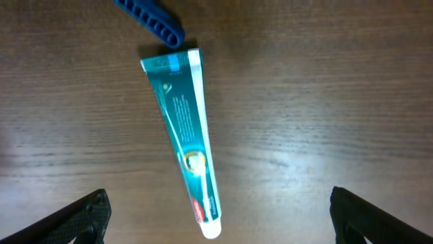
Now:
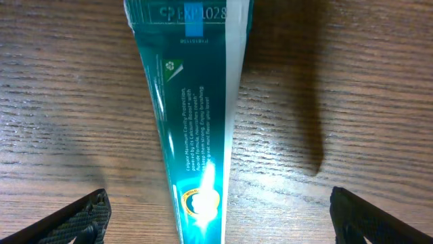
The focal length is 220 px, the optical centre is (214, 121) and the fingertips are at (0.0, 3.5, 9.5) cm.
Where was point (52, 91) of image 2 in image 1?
[109, 108]
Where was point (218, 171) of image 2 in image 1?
[200, 141]
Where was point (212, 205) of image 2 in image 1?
[202, 163]
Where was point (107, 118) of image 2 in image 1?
[138, 120]
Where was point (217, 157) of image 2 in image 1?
[198, 132]
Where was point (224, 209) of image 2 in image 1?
[211, 166]
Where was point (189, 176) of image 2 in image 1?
[185, 145]
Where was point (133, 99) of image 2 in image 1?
[151, 107]
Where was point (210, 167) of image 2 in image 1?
[195, 138]
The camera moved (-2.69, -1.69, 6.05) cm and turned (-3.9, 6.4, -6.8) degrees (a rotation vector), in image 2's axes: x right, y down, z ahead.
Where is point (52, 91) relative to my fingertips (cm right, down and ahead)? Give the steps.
Same point in image 1: (109, 108)
Lens distortion: small
Without the rotation = (109, 108) rotated by (3.9, -6.4, 6.8) degrees = (79, 77)
Shift in x = 79 - 52 = 27 px
Pixels from centre = 79 - 214 = -135 px
Depth = (focal length · move right - pixels from centre · move ahead) / shift = (220 · (-2.69) - (-135) · 6.05) / 27 = (-591.8 - (-816.75)) / 27 = 224.95 / 27 = 8.3 cm
Right of the camera = (x - centre x) · depth / focal length = (52 - 214) · 8.3 / 220 = -6.1 cm
Down from the camera = (y - centre y) · depth / focal length = (91 - 121) · 8.3 / 220 = -1.1 cm
From the fingertips = (right, down, depth) - fingertips = (-6.1, -1.1, 8.3) - (0.0, 3.5, 9.5) = (-6.1, -4.6, -1.2) cm
If I closed now, would that point be between the fingertips? no
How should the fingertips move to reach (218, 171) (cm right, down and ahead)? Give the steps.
Same point in image 1: (200, 141)
Lens distortion: small
Without the rotation = (200, 141) rotated by (3.9, -6.4, 6.8) degrees = (174, 123)
Shift in y = 123 - 171 = -48 px
Pixels from centre = 123 - 121 = 2 px
Depth = (focal length · move down - pixels from centre · move ahead) / shift = (220 · (-1.69) - 2 · 6.05) / (-48) = (-371.8 - 12.1) / (-48) = -383.9 / (-48) = 8.0 cm
Right of the camera = (x - centre x) · depth / focal length = (218 - 214) · 8.0 / 220 = 0.1 cm
Down from the camera = (y - centre y) · depth / focal length = (171 - 121) · 8.0 / 220 = 1.8 cm
From the fingertips = (right, down, depth) - fingertips = (0.1, 1.8, 8.0) - (0.0, 3.5, 9.5) = (0.1, -1.7, -1.5) cm
If I closed now, would that point be between the fingertips? no
